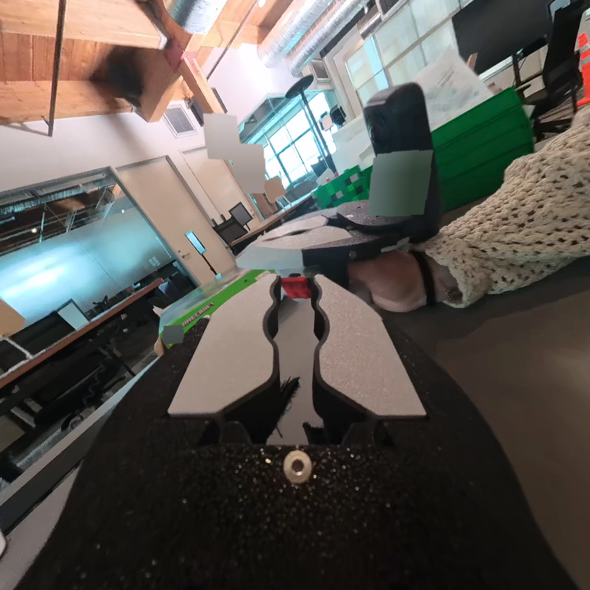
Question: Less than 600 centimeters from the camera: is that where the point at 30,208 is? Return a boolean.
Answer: True

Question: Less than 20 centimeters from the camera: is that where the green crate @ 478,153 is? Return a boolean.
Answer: False

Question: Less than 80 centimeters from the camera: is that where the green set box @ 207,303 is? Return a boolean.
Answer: True

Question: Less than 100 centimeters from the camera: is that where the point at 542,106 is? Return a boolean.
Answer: False

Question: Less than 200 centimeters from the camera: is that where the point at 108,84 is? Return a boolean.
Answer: False

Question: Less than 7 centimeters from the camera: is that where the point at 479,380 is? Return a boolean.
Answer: False

